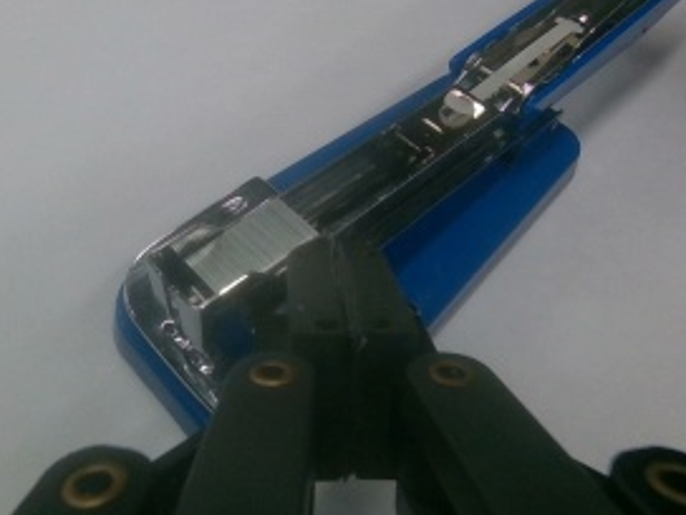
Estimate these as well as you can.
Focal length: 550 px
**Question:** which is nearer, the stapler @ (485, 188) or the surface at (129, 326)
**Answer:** The surface at (129, 326)

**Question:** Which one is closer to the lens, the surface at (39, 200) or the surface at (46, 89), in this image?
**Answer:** The surface at (39, 200)

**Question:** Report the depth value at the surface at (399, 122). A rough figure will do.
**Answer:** 130mm

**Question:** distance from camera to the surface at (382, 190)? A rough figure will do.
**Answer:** 121mm

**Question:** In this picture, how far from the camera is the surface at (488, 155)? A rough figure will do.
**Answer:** 140mm

